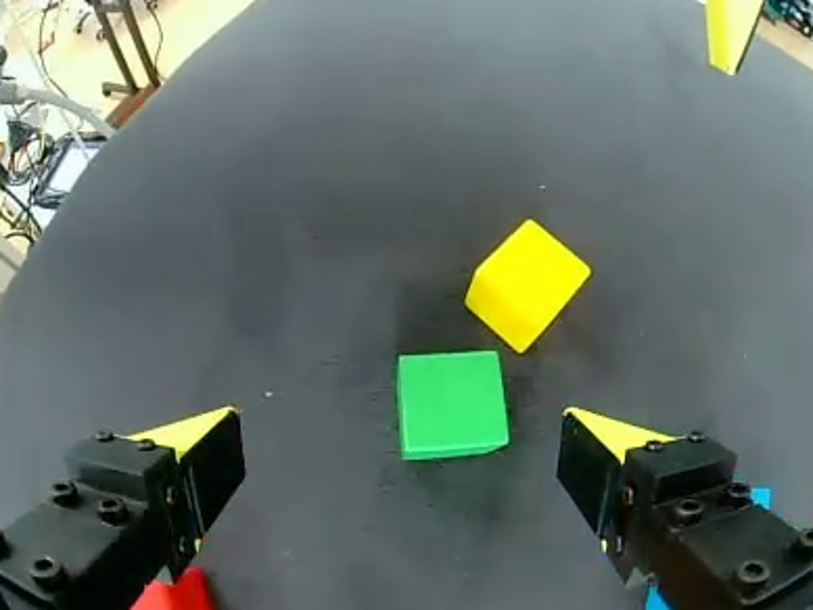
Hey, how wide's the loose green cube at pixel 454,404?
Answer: 3 cm.
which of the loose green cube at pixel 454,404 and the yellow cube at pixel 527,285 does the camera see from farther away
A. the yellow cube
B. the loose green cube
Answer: A
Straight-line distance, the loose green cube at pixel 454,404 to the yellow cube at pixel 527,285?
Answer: 5 cm.
